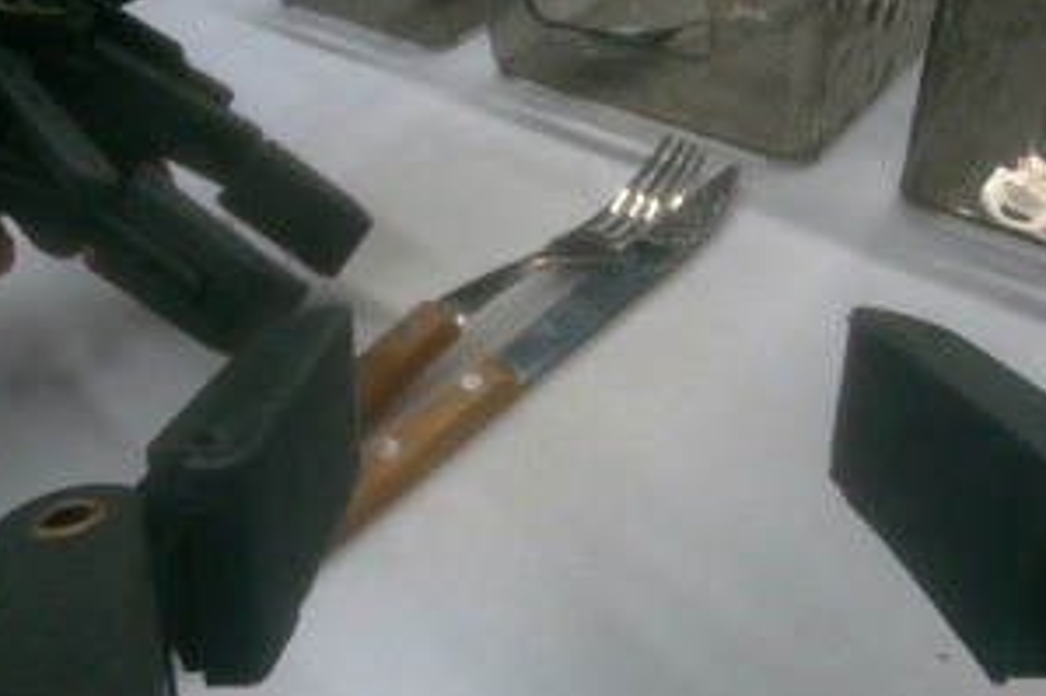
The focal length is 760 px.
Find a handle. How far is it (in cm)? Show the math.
Location: (428, 431)
Opposite edges: (393, 423), (429, 465)
Size in pixels = √((429 − 393)² + (465 − 423)²) = 55 px
Real size ≈ 1.4 cm
Distance from the camera = focal length × real size / size in pixels = 760 × 1.4 / 55 = 19.3 cm
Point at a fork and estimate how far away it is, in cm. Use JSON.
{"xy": [421, 334], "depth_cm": 19.8}
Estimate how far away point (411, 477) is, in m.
0.186
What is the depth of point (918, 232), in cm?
22.1
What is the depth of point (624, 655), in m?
0.151
